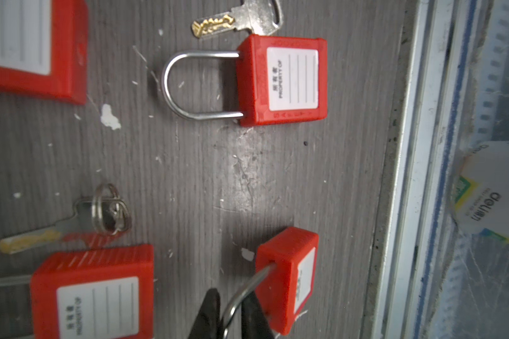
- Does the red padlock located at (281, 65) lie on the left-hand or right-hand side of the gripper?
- Right.
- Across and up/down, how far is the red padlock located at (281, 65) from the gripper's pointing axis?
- 2.7 centimetres to the right and 8.8 centimetres up.
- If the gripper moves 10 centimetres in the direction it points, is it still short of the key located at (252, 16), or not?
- No.
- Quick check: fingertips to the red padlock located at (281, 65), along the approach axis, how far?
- 5.5 centimetres.
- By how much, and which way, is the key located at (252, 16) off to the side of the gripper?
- 1.4 centimetres to the right.
